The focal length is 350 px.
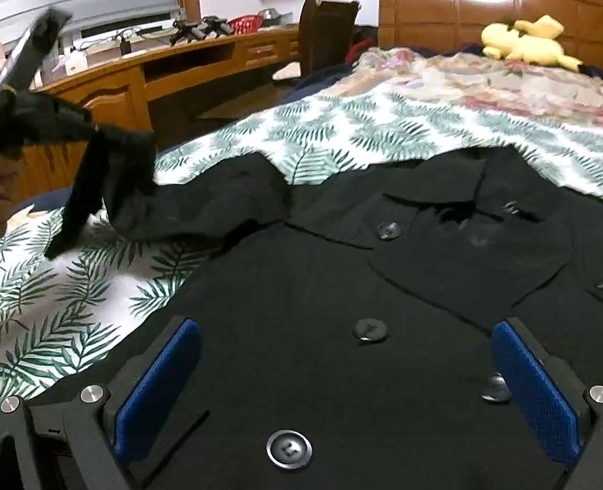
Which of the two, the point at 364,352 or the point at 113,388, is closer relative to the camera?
the point at 113,388

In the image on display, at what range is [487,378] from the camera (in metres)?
0.196

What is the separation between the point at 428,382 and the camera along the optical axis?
0.674 feet

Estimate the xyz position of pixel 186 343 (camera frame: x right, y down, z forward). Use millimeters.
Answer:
(-38, 32, 106)

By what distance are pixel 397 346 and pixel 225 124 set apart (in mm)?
1162

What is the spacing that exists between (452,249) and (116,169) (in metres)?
0.361

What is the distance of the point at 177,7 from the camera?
139.4 centimetres

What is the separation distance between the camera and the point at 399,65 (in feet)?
3.942

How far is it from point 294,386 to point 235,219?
0.213 meters

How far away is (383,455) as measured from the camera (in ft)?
0.554

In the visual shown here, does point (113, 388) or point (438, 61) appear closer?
point (113, 388)

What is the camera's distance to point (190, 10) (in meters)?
1.421

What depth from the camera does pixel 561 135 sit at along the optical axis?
0.545 meters

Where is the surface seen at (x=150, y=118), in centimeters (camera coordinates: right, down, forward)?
(-56.6, -44.6, 113.4)

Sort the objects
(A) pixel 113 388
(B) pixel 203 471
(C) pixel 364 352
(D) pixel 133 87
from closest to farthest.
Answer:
(A) pixel 113 388 → (B) pixel 203 471 → (C) pixel 364 352 → (D) pixel 133 87

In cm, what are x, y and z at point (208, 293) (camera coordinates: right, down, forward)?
(-8.4, 4.4, 30.5)

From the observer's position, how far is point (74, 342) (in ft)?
0.872

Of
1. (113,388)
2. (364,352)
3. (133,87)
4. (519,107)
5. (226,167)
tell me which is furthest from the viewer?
(133,87)

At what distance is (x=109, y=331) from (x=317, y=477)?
8.67 inches

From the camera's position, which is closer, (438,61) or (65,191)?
(65,191)

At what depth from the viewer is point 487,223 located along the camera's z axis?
1.106ft

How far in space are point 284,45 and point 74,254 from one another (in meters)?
1.541

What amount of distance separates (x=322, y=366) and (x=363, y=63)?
52.77 inches
